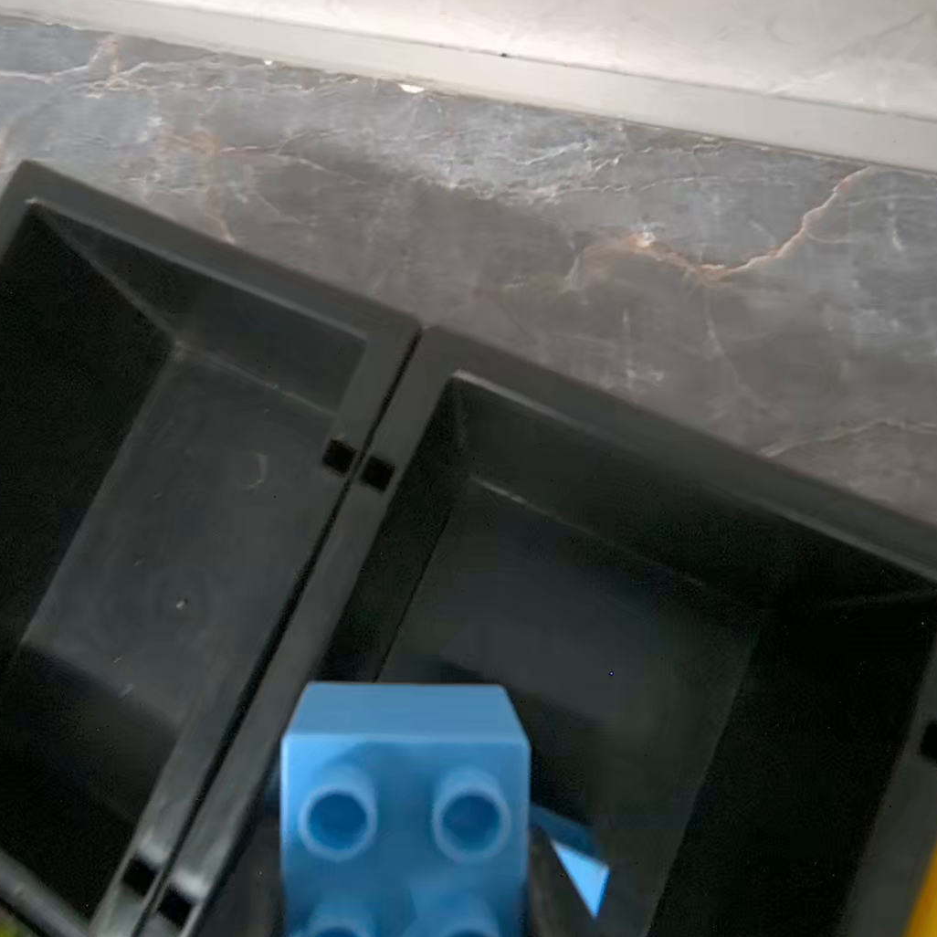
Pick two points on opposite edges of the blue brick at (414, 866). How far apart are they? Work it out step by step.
Actual size ≈ 3.1 cm
Edge pixels: (281, 866), (526, 867)
Apparent size = √((526 − 281)² + (867 − 866)²) = 245 px
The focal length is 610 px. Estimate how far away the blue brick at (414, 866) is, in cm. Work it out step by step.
Depth = focal length × actual size ÷ apparent size = 610 × 3.1 ÷ 245 = 7.7 cm
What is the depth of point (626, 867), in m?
0.175
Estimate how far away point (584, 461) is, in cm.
14.1
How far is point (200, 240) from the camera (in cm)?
15.1
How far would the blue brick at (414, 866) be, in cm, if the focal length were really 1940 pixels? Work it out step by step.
Depth = focal length × actual size ÷ apparent size = 1940 × 3.1 ÷ 245 = 24.5 cm
